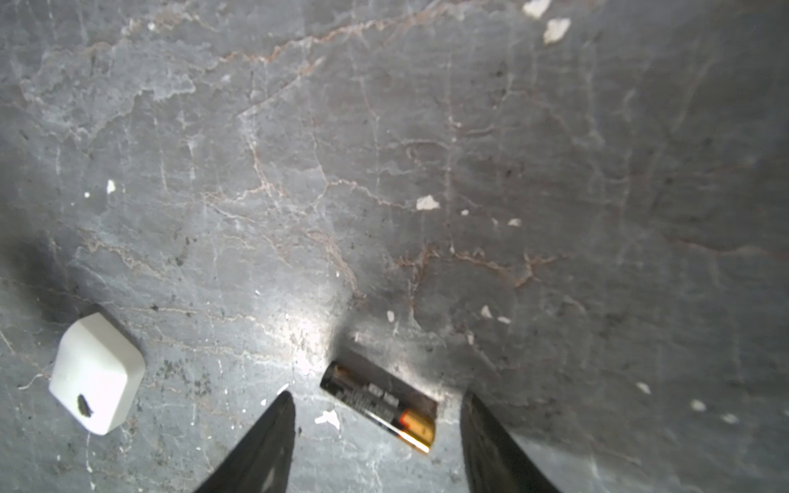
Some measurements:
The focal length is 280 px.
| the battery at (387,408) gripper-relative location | 0.5 cm to the right, 0.8 cm down and 0.5 cm forward. |
